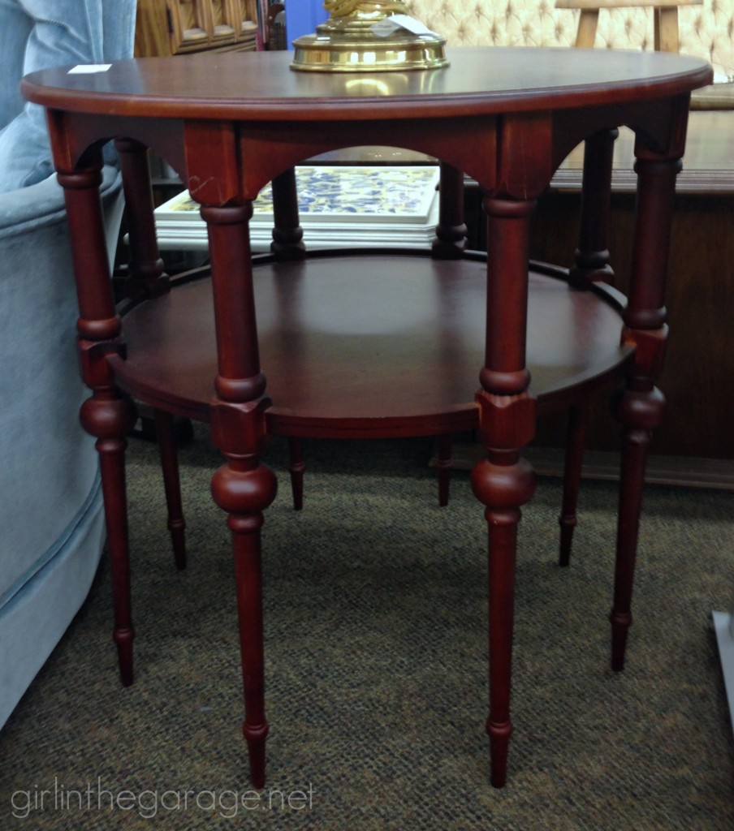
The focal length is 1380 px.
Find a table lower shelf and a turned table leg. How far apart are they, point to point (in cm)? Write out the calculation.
Table lower shelf: pixel (372, 342), depth ≈ 147.8 cm
Turned table leg: pixel (504, 443), depth ≈ 127.4 cm
Gap across the image ≈ 16.0 cm
Depth gap = 147.8 − 127.4 = 20.4 cm
Straight-line distance = √(gap across the image² + depth gap²) = √(16.0² + 20.4²) = 25.9 cm
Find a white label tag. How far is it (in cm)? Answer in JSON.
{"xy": [400, 24], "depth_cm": 137.9}
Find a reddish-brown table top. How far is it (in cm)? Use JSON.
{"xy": [367, 92], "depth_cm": 119.8}
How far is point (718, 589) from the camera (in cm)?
175.5
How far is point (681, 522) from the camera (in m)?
1.922
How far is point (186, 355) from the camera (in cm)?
145.1
